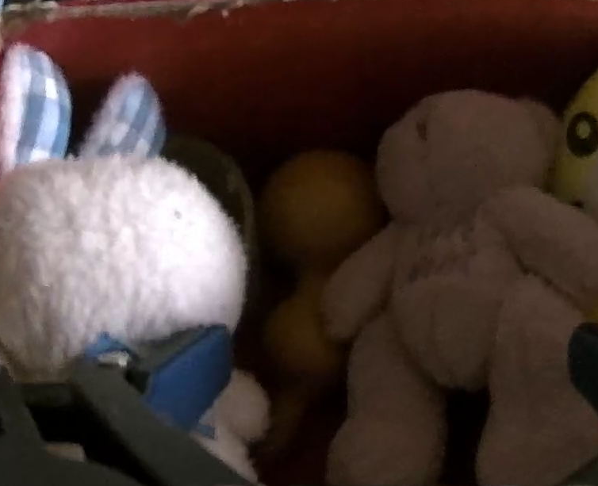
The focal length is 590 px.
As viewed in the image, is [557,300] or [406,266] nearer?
[557,300]

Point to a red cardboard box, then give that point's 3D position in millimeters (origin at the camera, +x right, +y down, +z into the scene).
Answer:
(311, 32), at (3, -68, 185)

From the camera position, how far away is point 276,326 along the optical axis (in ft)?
0.716

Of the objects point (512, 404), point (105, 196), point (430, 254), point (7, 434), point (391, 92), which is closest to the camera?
point (7, 434)

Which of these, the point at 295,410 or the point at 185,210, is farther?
the point at 295,410

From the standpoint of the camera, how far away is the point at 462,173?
18.6 cm

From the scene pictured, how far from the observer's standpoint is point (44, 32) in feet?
0.553

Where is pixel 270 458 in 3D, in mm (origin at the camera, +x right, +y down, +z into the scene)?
(-13, 80, 211)

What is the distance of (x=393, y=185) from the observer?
0.202m

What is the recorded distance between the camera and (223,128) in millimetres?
222

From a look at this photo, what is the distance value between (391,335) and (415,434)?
0.111 ft

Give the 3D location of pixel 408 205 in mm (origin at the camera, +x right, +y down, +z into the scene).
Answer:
(37, -13, 199)

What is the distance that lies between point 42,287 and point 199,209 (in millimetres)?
46

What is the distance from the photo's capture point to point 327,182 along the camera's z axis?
0.222 metres

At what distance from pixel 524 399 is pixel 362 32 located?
0.417 ft

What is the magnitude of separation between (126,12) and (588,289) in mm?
165

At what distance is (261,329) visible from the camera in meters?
0.221

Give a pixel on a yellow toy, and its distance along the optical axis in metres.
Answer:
[319, 199], 0.221 metres

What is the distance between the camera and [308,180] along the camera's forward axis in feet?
0.737

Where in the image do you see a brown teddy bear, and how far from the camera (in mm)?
(461, 262), 176 mm

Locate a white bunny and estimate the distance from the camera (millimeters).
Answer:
(113, 246), 129 millimeters
